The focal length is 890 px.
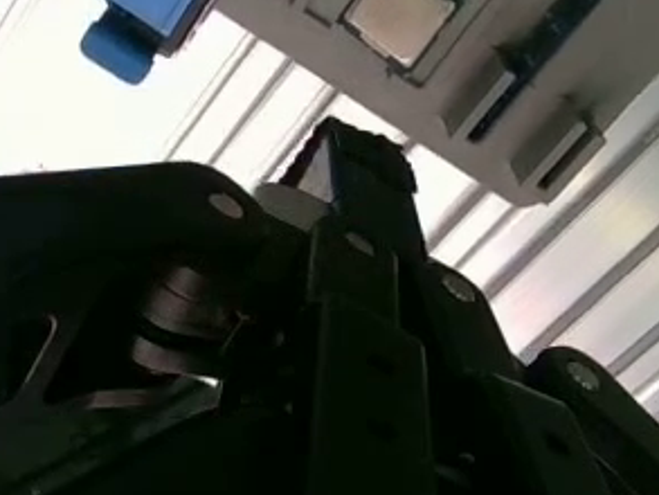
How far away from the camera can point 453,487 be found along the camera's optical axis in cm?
9.9

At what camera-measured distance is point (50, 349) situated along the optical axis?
0.322ft

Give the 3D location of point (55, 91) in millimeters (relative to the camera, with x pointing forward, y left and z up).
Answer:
(369, 116, 66)

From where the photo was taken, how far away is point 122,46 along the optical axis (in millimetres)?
193

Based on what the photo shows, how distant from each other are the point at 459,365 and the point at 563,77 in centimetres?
26.9

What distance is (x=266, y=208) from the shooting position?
134 millimetres

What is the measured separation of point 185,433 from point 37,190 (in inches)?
1.40

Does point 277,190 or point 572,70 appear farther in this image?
point 572,70

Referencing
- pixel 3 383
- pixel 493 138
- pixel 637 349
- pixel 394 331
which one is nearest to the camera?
pixel 3 383

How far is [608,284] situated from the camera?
418 mm

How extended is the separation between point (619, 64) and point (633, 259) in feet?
0.324

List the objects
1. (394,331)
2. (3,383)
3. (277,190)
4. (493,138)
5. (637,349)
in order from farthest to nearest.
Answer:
(637,349)
(493,138)
(277,190)
(394,331)
(3,383)

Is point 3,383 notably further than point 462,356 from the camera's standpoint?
No

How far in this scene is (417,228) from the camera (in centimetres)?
14.9

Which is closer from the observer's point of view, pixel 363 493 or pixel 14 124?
pixel 363 493

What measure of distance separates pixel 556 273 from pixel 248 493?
13.86 inches

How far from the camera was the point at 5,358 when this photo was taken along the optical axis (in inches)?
3.09

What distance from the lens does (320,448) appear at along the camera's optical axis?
81 mm

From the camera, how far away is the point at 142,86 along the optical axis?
0.368 metres

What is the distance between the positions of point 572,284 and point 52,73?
9.85 inches

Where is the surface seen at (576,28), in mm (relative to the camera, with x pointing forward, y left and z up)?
(323, -89, 79)

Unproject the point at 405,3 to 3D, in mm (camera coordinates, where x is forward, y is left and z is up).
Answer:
(334, -28, 92)
